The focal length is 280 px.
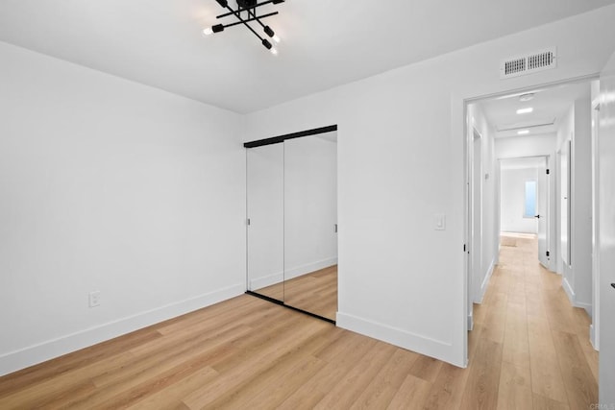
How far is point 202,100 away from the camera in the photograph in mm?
3443

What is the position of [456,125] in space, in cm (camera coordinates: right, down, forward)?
(123, -65, 228)

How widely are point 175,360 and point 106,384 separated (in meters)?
0.48

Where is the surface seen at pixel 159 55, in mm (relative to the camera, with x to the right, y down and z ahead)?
(-1271, -1284, 2377)

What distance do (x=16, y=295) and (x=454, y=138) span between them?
378cm

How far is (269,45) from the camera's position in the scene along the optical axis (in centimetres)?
190

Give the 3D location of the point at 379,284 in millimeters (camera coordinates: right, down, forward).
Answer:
(703, 783, 2725)

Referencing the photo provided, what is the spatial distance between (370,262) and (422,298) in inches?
22.0

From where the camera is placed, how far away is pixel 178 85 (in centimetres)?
301

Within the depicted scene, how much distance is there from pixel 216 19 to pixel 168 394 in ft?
8.68

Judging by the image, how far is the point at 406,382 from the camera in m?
2.07

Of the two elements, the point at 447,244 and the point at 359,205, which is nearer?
the point at 447,244

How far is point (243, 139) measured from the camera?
4031 millimetres

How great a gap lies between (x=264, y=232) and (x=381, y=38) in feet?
8.95

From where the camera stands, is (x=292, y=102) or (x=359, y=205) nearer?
(x=359, y=205)

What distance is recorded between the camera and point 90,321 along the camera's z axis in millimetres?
2621

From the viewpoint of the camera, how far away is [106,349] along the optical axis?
256cm

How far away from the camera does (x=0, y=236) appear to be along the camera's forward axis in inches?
85.4

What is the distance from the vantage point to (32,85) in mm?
2314

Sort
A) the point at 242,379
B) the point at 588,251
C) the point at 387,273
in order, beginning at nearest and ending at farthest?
1. the point at 242,379
2. the point at 387,273
3. the point at 588,251

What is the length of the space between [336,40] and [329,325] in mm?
2730

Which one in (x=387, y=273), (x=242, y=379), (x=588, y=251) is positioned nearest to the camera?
(x=242, y=379)
